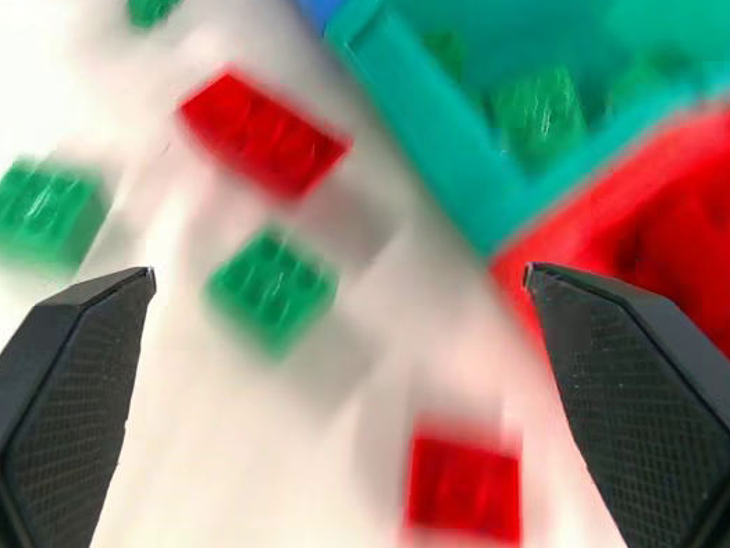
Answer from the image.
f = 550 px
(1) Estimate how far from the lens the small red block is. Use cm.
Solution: 16.1
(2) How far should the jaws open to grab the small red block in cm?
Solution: 3.3
